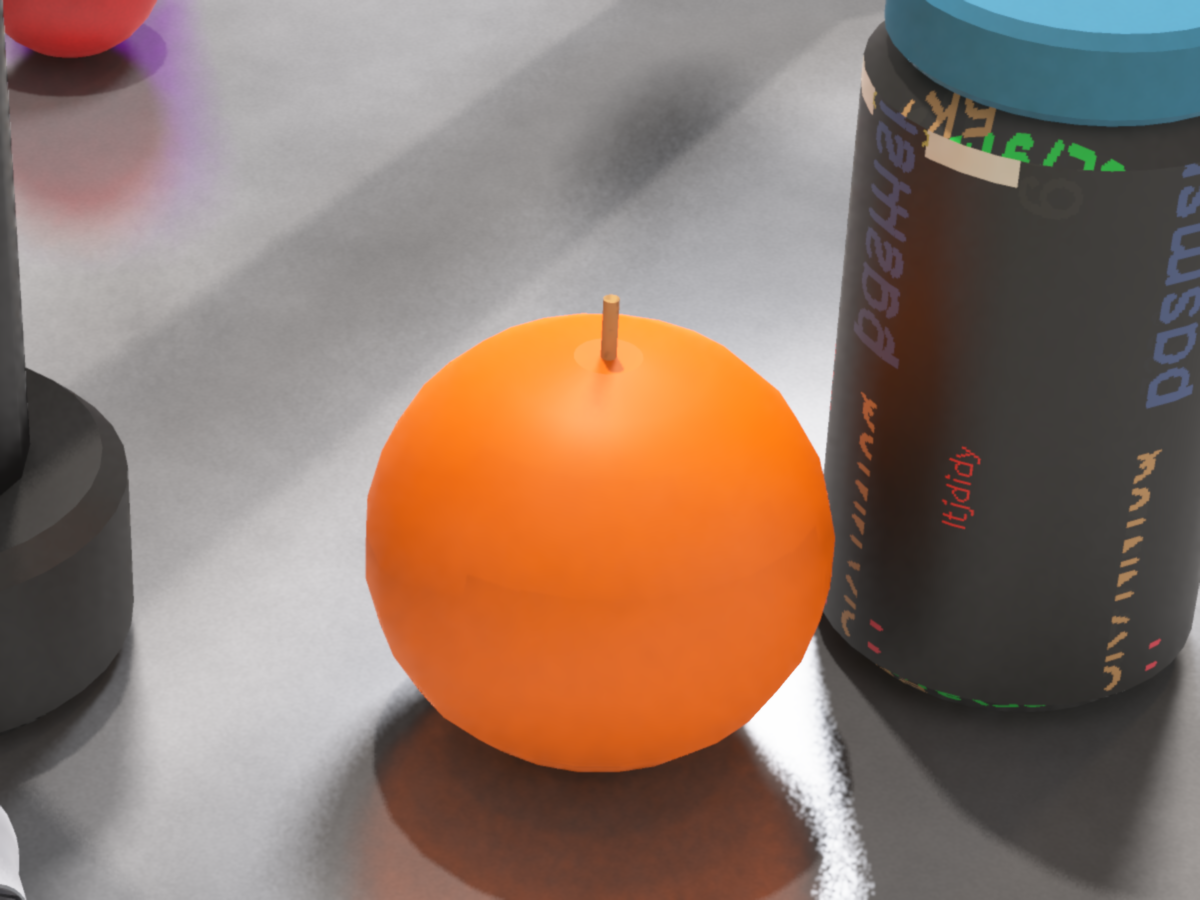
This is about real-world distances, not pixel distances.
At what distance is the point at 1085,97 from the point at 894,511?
3.20 inches

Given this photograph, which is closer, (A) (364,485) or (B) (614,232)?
(A) (364,485)

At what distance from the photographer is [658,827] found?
1.671 feet

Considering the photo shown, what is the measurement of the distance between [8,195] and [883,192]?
5.30 inches

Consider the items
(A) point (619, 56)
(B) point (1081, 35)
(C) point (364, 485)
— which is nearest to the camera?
(B) point (1081, 35)

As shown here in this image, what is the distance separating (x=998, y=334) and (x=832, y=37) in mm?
270

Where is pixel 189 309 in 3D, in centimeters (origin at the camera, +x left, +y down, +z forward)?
(8.1, -2.8, 63.7)

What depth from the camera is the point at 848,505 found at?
532mm

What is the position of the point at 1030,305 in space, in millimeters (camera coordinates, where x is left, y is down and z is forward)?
(-65, -22, 490)

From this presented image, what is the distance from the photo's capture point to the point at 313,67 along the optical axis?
0.728 meters

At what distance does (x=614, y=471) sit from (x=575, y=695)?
0.113ft

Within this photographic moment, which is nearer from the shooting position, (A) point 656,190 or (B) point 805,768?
(B) point 805,768

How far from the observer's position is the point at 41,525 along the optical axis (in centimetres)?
51.1

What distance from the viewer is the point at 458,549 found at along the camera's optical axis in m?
0.484

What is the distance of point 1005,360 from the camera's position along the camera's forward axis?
0.496 metres

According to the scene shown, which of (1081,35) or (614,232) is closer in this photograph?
(1081,35)

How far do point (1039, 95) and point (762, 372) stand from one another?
0.159 metres

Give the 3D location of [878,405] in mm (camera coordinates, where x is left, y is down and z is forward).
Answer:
(-44, -7, 516)

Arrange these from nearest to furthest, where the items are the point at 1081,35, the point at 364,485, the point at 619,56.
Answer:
the point at 1081,35 → the point at 364,485 → the point at 619,56

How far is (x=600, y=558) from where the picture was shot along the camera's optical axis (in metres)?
0.478

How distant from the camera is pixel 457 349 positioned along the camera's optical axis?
628 millimetres

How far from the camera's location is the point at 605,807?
1.683ft

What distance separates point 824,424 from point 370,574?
132 millimetres
